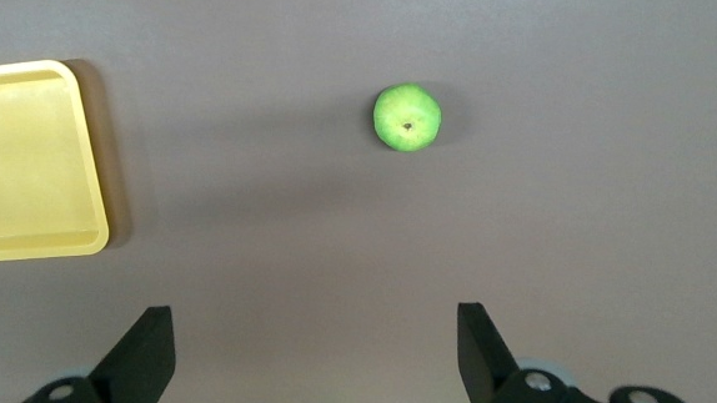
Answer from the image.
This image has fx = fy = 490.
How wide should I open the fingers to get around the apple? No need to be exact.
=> approx. 3 inches
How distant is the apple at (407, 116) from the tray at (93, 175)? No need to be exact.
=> approx. 16 inches
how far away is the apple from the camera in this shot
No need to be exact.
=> approx. 21 inches
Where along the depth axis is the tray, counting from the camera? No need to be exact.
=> approx. 25 inches
